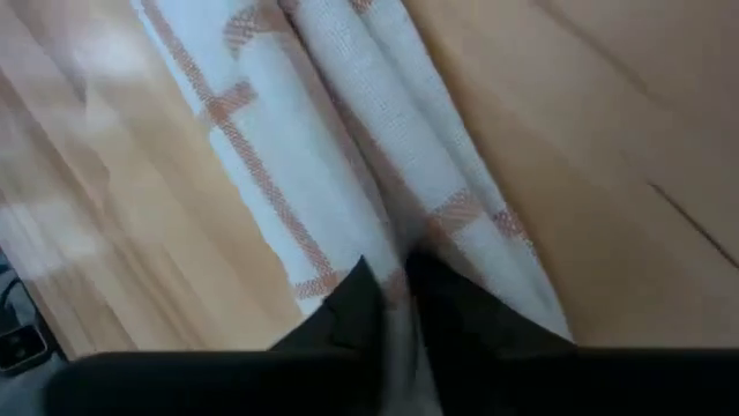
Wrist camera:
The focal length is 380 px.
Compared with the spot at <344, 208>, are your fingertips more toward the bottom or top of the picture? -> bottom
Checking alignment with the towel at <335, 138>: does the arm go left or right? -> left
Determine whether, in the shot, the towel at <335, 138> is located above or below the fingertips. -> above
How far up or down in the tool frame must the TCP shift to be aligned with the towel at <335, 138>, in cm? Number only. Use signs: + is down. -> -3.8
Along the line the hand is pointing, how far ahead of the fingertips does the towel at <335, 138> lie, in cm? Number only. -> 0.6
